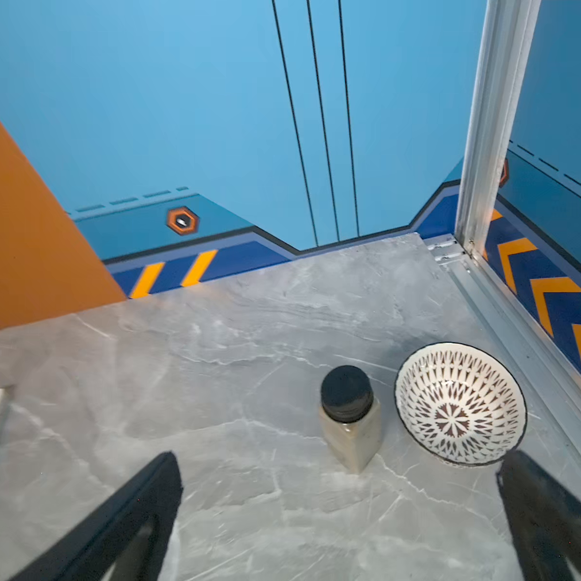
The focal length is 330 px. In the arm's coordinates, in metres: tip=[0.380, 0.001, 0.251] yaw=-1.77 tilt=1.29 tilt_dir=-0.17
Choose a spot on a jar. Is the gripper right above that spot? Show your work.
Jar: at (350, 417)
Where the gripper would land: below the picture
Gap right in the picture ~ -0.005 m
Gap up in the picture ~ 0.086 m
Picture right, in the arm's axes = (cos(yaw), sin(yaw)) = (cos(-1.77), sin(-1.77)) = (-0.198, -0.980)
Picture up, in the arm's axes = (-sin(yaw), cos(yaw)) = (0.980, -0.198)
Move = gap right * picture right + gap up * picture up = -0.005 * (-0.198, -0.980) + 0.086 * (0.980, -0.198) = (0.085, -0.012) m
New position = tip + move = (0.380, 0.001) + (0.085, -0.012) = (0.465, -0.011) m
Length of the move = sqrt(0.085**2 + (-0.012)**2) = 0.086 m
Lined up (within 0.02 m)? 0.086 >= 0.02, so no
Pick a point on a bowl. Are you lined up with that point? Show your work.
Bowl: at (460, 402)
Where the gripper would land: below the picture
Gap right in the picture ~ 0.104 m
Gap up in the picture ~ 0.131 m
Picture right, in the arm's axes = (cos(yaw), sin(yaw)) = (cos(-1.77), sin(-1.77)) = (-0.198, -0.980)
Picture up, in the arm's axes = (-sin(yaw), cos(yaw)) = (0.980, -0.198)
Move = gap right * picture right + gap up * picture up = 0.104 * (-0.198, -0.980) + 0.131 * (0.980, -0.198) = (0.108, -0.128) m
New position = tip + move = (0.380, 0.001) + (0.108, -0.128) = (0.488, -0.127) m
Length of the move = sqrt(0.108**2 + (-0.128)**2) = 0.167 m
Lined up (within 0.02 m)? 0.167 >= 0.02, so no
